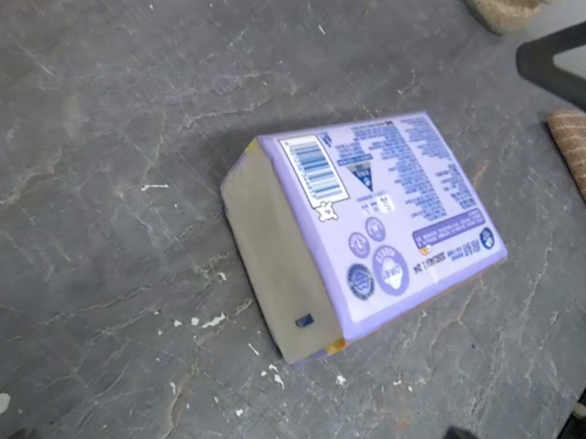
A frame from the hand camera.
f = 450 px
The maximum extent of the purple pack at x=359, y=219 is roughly 14.0cm.
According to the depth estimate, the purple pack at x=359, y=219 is 21.7cm from the camera.
